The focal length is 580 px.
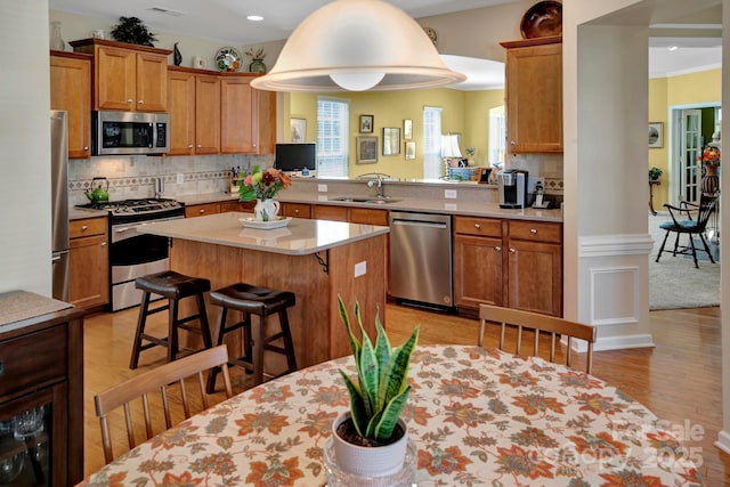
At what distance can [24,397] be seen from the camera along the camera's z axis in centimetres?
190

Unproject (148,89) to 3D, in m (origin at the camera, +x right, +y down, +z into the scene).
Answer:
(-2.10, -1.49, 5.60)

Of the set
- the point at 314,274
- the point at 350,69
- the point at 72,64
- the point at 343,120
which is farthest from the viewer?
the point at 343,120

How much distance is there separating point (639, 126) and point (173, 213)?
4159mm

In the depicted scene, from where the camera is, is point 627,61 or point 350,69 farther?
point 627,61

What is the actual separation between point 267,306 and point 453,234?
2.28 metres

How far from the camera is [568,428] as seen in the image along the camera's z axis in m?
1.44

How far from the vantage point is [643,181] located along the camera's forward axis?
4078mm

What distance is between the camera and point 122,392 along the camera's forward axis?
1.48 metres

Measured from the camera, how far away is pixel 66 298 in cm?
464

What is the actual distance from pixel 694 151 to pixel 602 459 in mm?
11790

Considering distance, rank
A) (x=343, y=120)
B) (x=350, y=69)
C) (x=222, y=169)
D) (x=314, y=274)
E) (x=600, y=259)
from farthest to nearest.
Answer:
(x=343, y=120)
(x=222, y=169)
(x=600, y=259)
(x=314, y=274)
(x=350, y=69)

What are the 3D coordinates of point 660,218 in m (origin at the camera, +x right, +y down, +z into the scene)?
(5.62, -0.48, 10.96)

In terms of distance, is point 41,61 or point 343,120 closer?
point 41,61

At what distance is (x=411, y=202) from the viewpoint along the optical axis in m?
5.67

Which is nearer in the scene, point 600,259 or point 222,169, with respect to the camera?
point 600,259

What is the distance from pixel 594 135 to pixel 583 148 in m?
0.13

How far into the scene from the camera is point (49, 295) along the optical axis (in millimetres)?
2369

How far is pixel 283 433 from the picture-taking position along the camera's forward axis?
1.43 metres

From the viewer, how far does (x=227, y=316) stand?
3.88 metres

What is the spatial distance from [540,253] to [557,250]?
5.6 inches

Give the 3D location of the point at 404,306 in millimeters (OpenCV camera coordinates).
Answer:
(367, 586, 5391)

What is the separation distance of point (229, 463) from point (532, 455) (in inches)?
26.8
